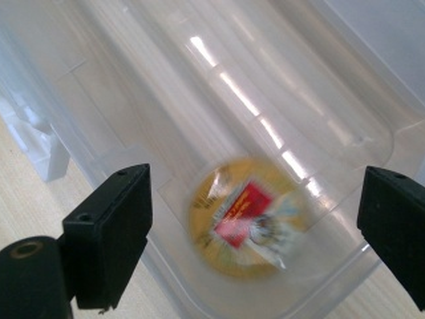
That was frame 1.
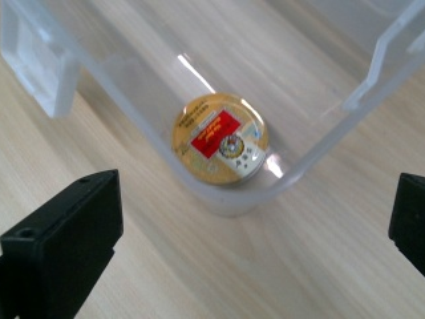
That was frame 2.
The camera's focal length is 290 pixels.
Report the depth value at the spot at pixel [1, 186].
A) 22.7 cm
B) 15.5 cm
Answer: A
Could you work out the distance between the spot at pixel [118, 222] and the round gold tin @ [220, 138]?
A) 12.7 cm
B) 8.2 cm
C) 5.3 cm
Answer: A
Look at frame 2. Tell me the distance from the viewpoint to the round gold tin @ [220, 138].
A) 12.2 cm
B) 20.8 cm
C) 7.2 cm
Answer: B
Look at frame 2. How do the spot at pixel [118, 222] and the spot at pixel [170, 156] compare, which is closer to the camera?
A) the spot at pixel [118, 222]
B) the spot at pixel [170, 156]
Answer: A
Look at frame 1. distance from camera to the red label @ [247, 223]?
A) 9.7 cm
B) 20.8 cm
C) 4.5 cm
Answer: B
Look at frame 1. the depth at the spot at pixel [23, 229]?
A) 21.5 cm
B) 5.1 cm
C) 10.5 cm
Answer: A
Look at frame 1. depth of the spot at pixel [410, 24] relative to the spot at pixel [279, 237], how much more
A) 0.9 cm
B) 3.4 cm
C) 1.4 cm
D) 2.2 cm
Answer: B
